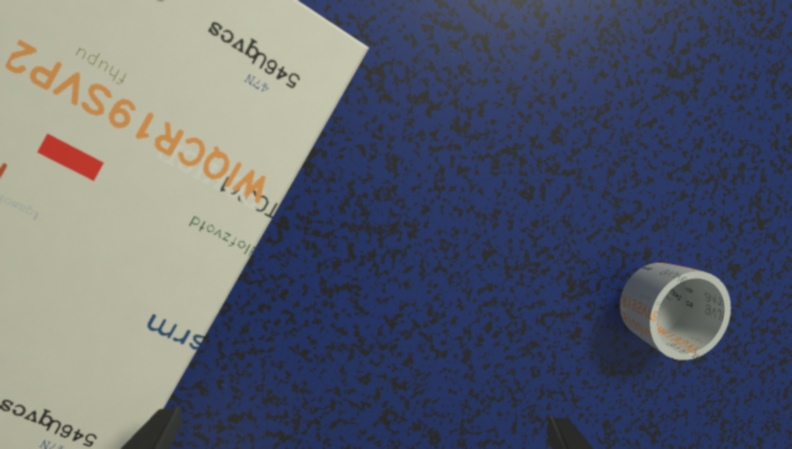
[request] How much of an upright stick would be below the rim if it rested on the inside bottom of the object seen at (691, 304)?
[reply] 20 mm.
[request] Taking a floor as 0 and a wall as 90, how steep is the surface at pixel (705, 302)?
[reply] 86 degrees.
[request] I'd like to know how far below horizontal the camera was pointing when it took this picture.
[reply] 75 degrees.
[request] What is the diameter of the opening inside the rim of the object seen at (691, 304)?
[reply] 34 mm.
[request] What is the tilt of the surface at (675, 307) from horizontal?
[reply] 0 degrees.
